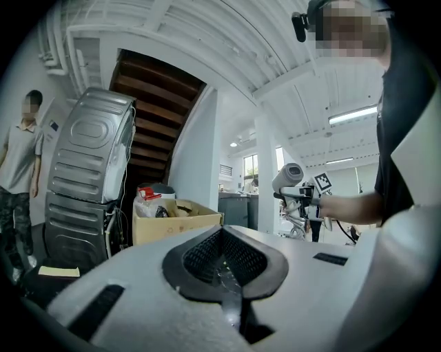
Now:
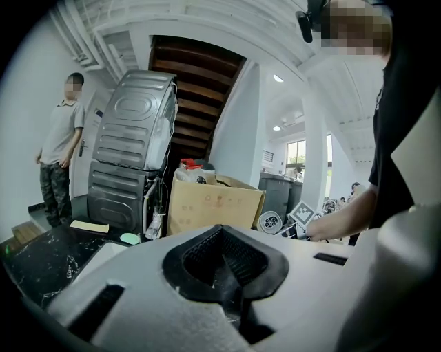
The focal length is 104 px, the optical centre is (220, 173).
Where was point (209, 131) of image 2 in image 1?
[168, 152]
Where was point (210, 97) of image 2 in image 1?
[169, 119]
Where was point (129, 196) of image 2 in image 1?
[90, 232]
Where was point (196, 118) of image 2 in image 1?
[154, 139]
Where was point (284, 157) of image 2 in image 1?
[242, 170]
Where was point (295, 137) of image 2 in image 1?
[250, 152]
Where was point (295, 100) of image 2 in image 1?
[249, 120]
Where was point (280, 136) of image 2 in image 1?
[237, 151]
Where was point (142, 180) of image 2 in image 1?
[101, 215]
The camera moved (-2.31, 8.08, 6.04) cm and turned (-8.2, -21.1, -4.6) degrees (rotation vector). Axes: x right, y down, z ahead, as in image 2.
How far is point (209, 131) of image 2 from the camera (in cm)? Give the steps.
Match in image 1: (168, 152)
Lens distortion: small
Without the rotation = (168, 152) rotated by (8.2, 21.1, 4.6) degrees = (211, 136)
Parallax in y = 136 - 131 = 5 px, too small to triangulate
Depth ≈ 198.4 cm
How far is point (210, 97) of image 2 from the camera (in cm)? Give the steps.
Match in image 1: (169, 119)
Lens distortion: too large to triangulate
Depth ≈ 139.2 cm
